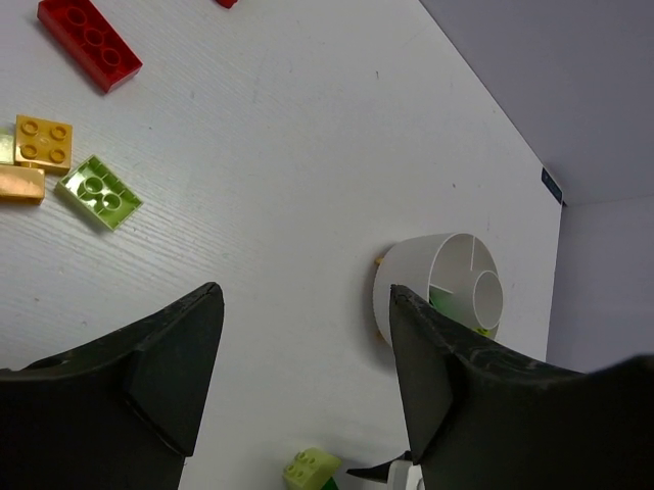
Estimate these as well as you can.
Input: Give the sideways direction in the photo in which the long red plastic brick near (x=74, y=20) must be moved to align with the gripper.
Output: Right.
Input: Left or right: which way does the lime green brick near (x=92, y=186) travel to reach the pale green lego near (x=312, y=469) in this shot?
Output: Right.
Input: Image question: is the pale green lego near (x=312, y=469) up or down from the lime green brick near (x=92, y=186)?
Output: Down.
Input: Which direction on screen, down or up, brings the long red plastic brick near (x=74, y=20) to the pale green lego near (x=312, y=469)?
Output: Down.
